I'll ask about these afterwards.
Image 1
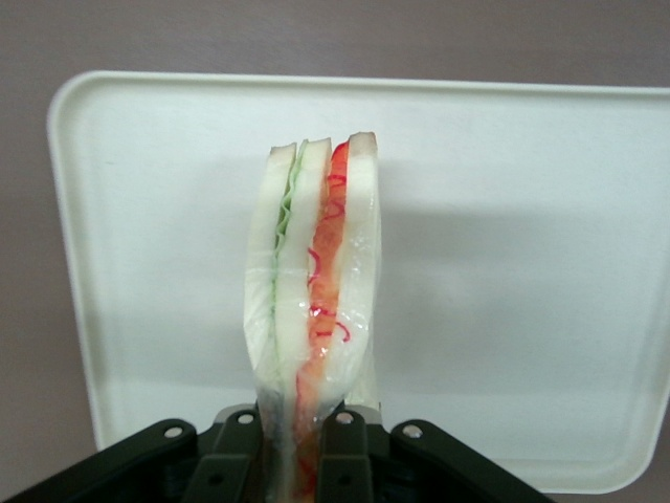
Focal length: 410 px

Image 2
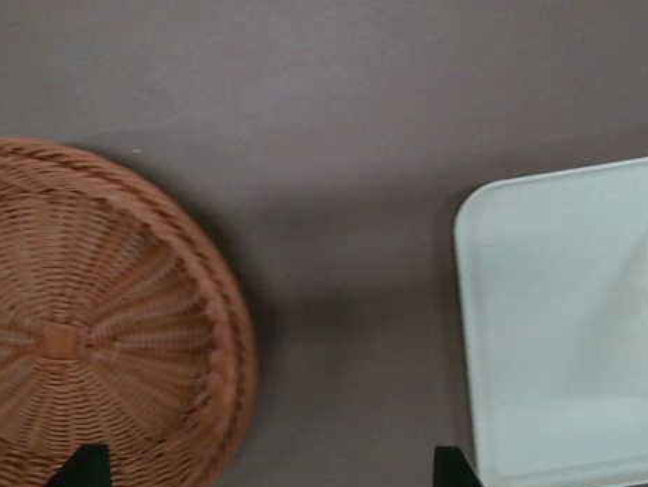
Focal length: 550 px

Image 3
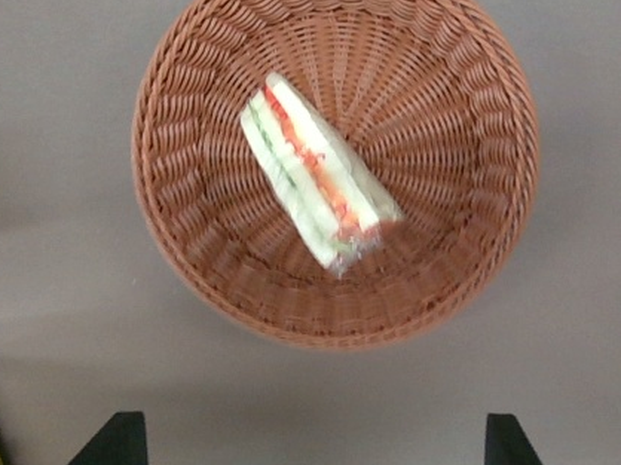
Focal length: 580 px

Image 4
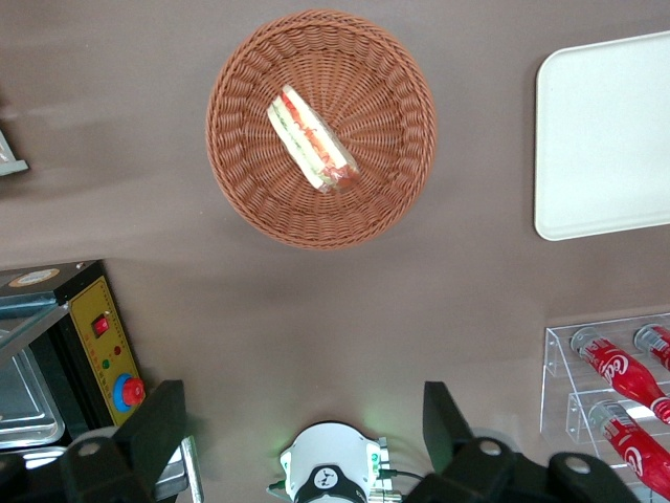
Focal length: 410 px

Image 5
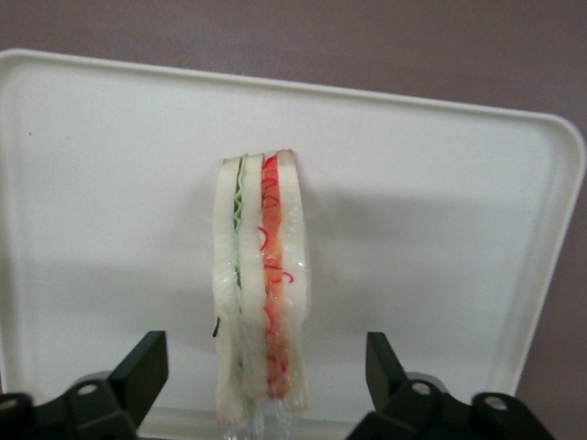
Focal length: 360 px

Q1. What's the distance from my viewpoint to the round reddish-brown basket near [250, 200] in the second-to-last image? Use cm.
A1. 55.9

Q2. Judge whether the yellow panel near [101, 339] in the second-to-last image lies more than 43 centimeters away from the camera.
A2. yes

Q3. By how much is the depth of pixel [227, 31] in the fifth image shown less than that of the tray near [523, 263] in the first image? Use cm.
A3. 3.8

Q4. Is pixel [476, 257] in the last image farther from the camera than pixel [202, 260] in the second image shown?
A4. no

